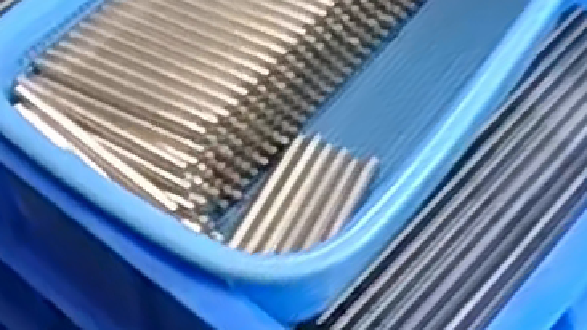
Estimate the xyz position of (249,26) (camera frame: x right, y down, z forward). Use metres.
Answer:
(-0.021, -0.066, 0.509)

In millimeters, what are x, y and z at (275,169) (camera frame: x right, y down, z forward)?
(-9, 2, 508)

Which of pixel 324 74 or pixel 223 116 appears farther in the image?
pixel 324 74

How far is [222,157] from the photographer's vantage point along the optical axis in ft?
1.563

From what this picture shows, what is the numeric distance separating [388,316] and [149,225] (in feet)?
0.382

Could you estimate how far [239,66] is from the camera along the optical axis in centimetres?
49.2

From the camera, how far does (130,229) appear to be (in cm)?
40.3

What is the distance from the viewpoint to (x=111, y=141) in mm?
463

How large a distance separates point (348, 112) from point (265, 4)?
7.1cm

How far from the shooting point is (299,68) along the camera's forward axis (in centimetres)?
51.3

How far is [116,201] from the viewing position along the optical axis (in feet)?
1.320

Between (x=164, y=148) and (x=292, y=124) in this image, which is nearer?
(x=164, y=148)

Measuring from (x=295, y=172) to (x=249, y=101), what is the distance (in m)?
0.043

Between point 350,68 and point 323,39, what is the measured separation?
0.031m

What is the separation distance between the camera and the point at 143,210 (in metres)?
0.399

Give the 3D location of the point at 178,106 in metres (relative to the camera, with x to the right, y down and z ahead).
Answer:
(-0.051, -0.026, 0.473)

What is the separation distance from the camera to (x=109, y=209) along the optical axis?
40.3 centimetres

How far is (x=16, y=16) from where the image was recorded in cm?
47.3

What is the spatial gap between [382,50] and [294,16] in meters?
0.067

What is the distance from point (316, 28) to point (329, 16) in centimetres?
1.1

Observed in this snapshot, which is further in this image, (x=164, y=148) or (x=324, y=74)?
(x=324, y=74)
